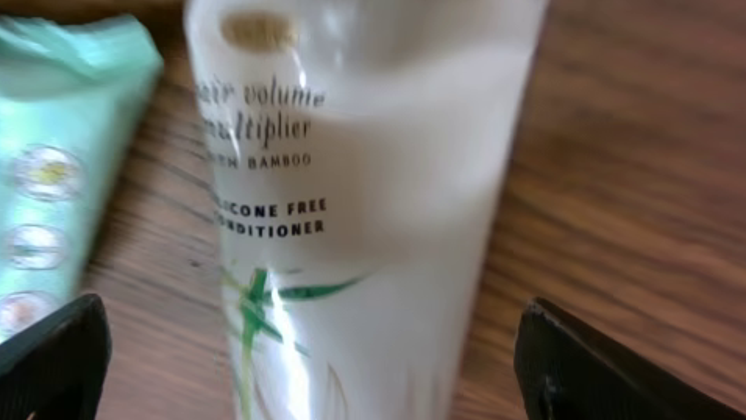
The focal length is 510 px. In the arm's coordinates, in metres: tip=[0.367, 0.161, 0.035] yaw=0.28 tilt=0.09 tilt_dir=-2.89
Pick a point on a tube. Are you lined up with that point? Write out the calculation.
Tube: at (345, 174)
Where the gripper would land: (318, 246)
Offset right in the picture ≈ 0.006 m
Offset up in the picture ≈ 0.017 m
Picture right, in the arm's axes = (cos(yaw), sin(yaw)) = (cos(0.28), sin(0.28)) = (0.961, 0.276)
Picture up, in the arm's axes = (-sin(yaw), cos(yaw)) = (-0.276, 0.961)
Move = offset right · picture right + offset up · picture up = 0.006 · (0.961, 0.276) + 0.017 · (-0.276, 0.961) = (0.001, 0.018) m
Target = tip + move = (0.367, 0.161) + (0.001, 0.018) = (0.368, 0.179) m
Length of the move = √(0.001² + 0.018²) = 0.018 m
Lined up (within 0.02 m)? 0.018 < 0.02, so yes
